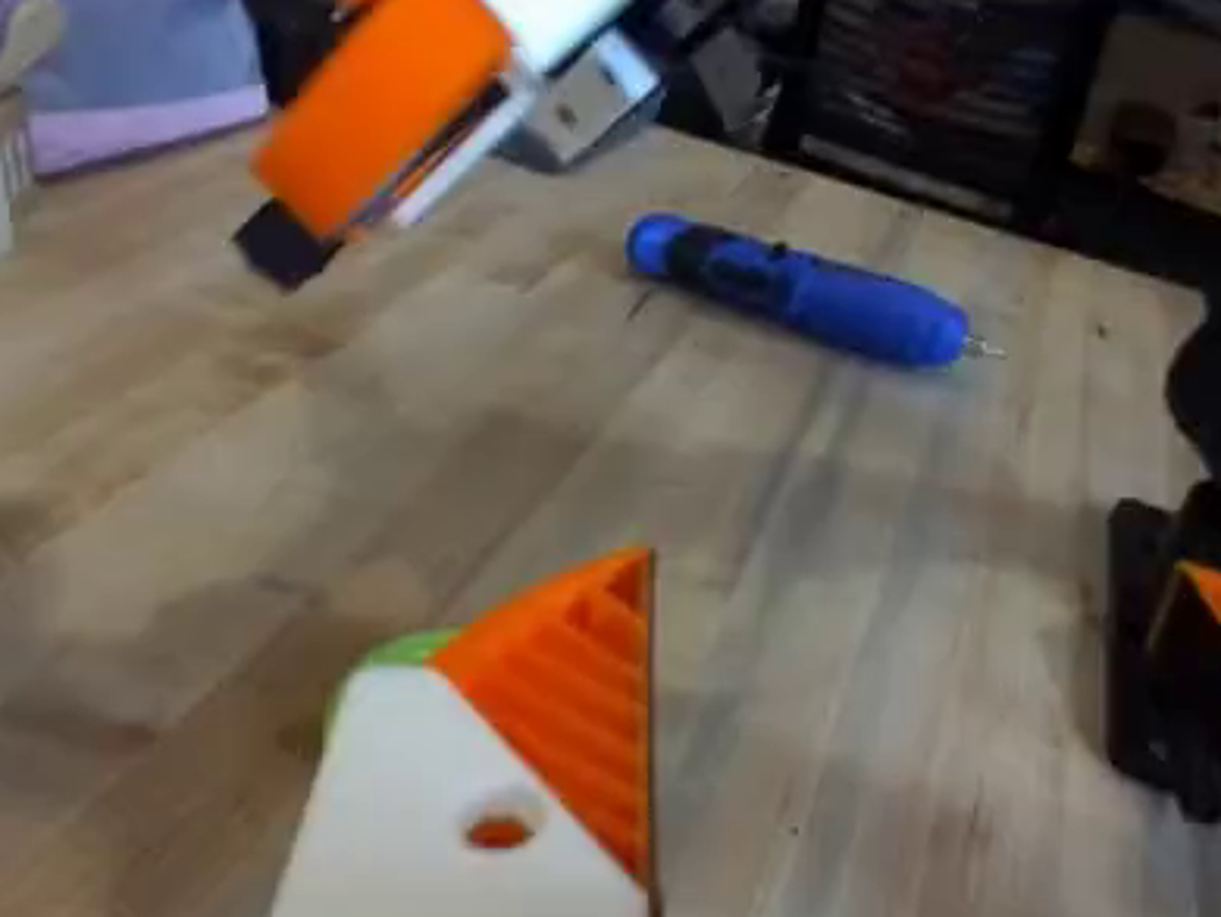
distance from camera to the blue screwdriver seen at (806, 286)?
(a) 117 cm
(b) 205 cm
(c) 38 cm
(d) 67 cm
=> (d) 67 cm
To pick up the blue screwdriver seen at (806, 286), how wide is it across?
(a) 3 cm
(b) 5 cm
=> (b) 5 cm
Estimate the physical length of the blue screwdriver seen at (806, 286) from the picture.
(a) 11 cm
(b) 24 cm
(c) 51 cm
=> (b) 24 cm
